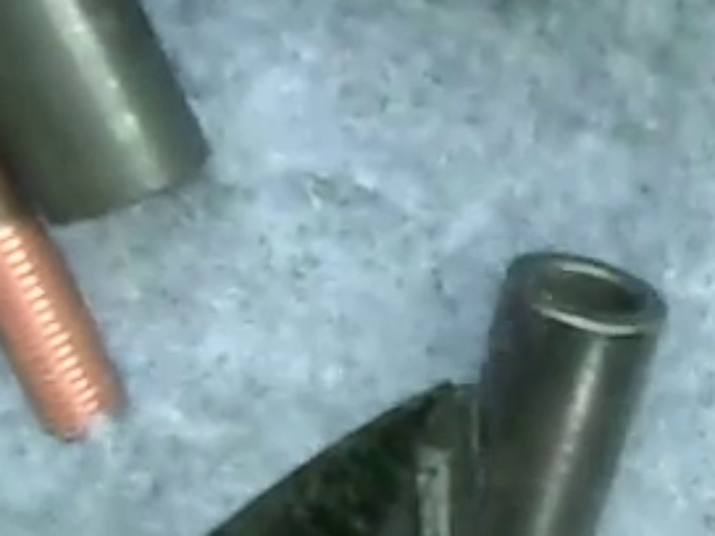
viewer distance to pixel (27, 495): 154 millimetres
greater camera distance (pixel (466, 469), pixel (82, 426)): Pixel (82, 426)
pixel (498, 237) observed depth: 129 millimetres
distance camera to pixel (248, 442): 145 millimetres
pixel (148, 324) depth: 141 millimetres
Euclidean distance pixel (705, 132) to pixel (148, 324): 66 millimetres
